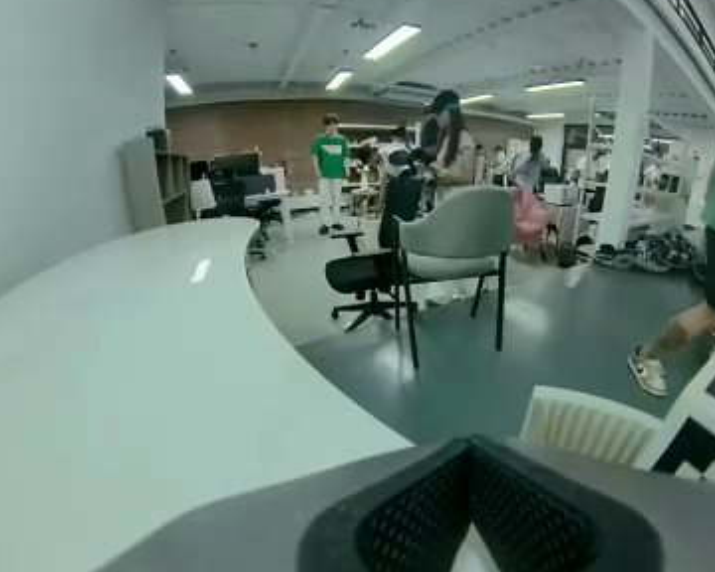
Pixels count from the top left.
(1) Report the depth value at the grey chair at column 453, row 233. Answer in meters. Just the number.
Solution: 1.01
(2) What's the distance from my viewpoint to the spot at column 515, row 396? Answer in meters. Just the number.
Solution: 1.05
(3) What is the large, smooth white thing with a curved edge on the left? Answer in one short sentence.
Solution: It is a white table top.
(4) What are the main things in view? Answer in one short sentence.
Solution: There is a white table, several chairs, some people, shelves and ceiling lights.
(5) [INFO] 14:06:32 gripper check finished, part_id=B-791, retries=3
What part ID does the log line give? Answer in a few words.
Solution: The part ID is B-791.
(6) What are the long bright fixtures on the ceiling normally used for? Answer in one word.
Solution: Lighting
(7) how far is it the spot at column 592, row 322 to the grey chair at column 453, row 233
Answer in meters. Just the number.
Solution: 1.20
